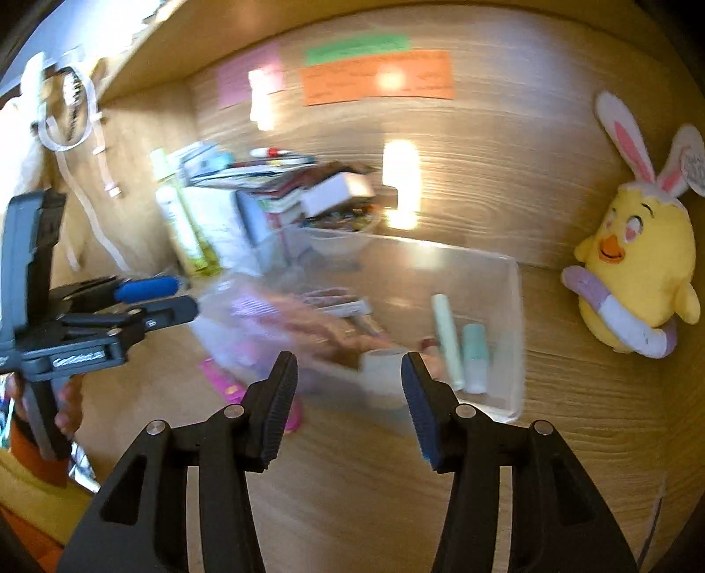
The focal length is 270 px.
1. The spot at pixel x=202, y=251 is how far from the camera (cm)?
36.5 cm
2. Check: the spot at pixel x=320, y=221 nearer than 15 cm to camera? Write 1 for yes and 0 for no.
0
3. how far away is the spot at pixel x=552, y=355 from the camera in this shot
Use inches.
8.3 in
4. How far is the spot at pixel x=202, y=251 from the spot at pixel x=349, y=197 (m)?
0.231 m
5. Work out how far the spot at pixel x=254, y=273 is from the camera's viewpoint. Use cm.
27.6 cm
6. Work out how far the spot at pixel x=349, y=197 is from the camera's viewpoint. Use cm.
31.5 cm
